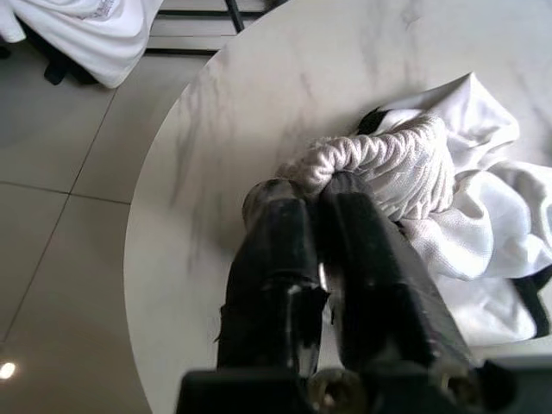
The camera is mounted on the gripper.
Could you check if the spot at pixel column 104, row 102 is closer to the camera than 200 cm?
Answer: yes
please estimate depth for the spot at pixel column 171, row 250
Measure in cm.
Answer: 28.4 cm
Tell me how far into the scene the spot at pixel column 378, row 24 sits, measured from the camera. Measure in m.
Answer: 0.340 m
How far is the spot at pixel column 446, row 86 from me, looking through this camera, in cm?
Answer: 25.9 cm
